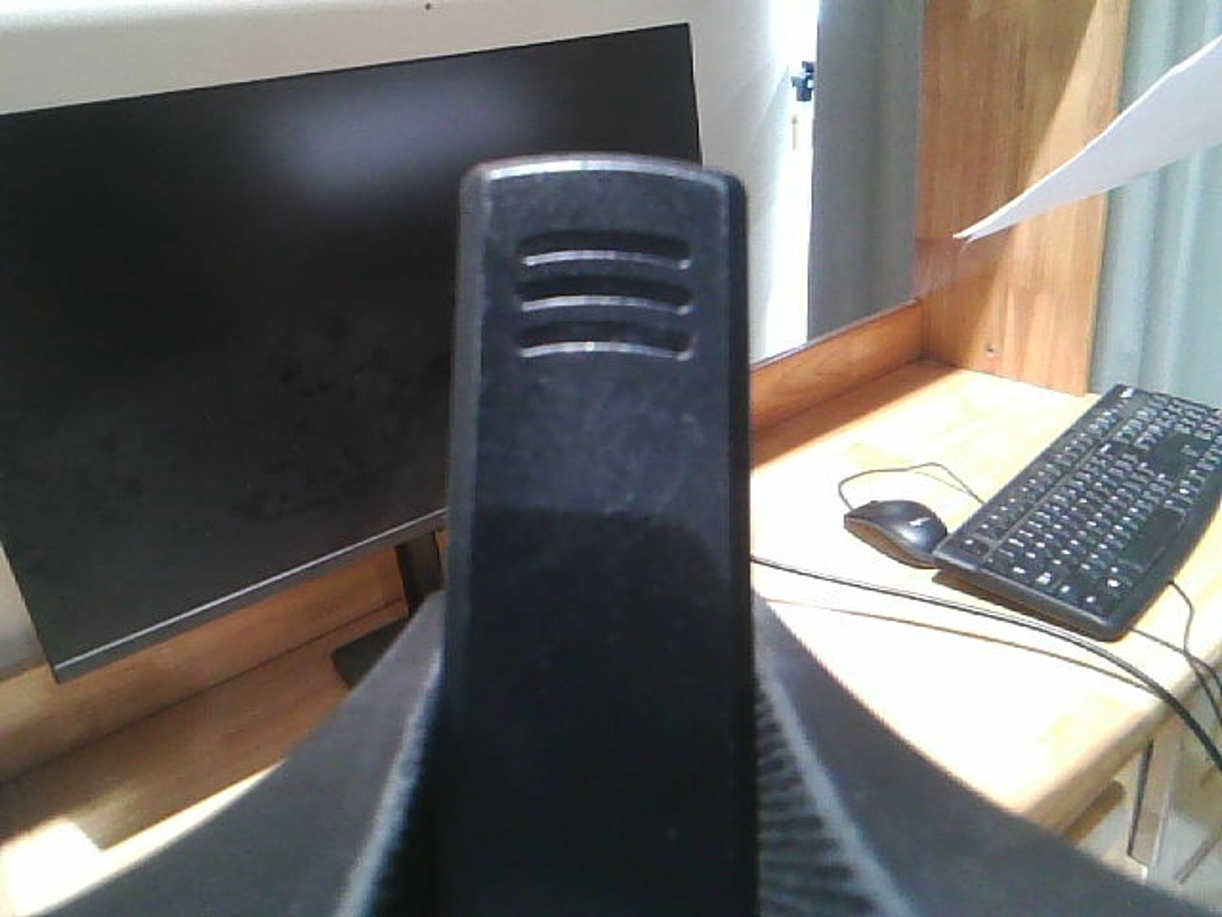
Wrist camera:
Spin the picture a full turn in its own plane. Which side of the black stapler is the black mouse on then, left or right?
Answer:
right
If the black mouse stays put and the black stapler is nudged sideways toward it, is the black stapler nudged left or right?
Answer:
right
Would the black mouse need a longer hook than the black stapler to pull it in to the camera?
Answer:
yes
